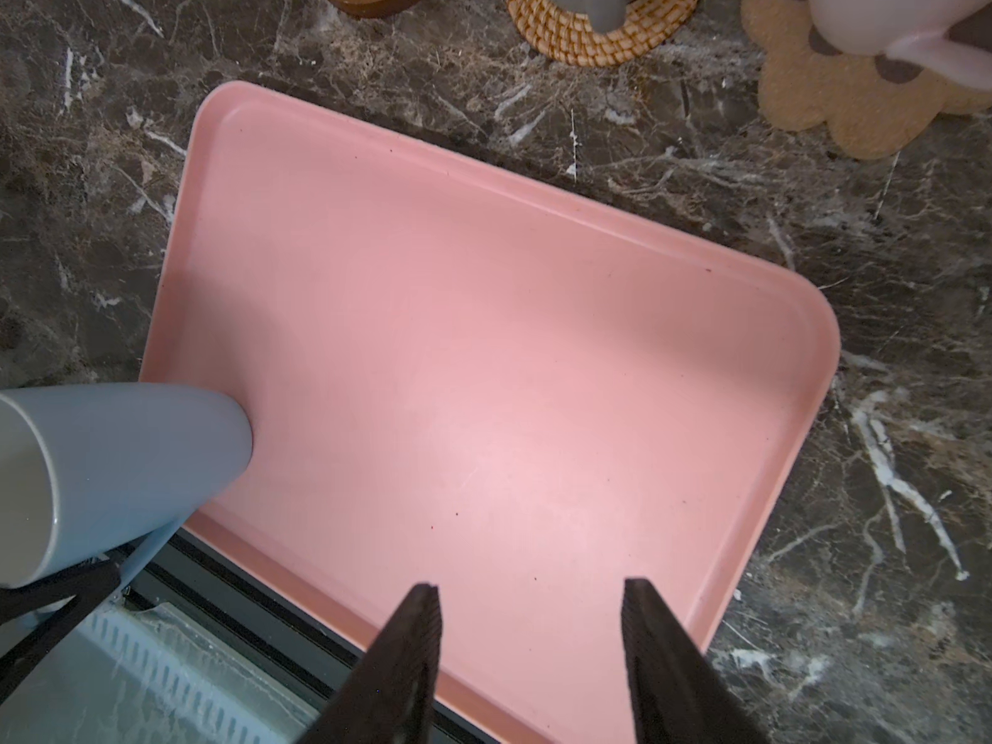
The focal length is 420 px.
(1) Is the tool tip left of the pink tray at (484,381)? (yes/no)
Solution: No.
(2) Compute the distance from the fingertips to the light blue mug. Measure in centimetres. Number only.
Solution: 21.9
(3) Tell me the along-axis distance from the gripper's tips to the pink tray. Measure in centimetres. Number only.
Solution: 14.5
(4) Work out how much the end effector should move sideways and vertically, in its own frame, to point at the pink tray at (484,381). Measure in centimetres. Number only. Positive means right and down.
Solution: (-2.4, 2.7)
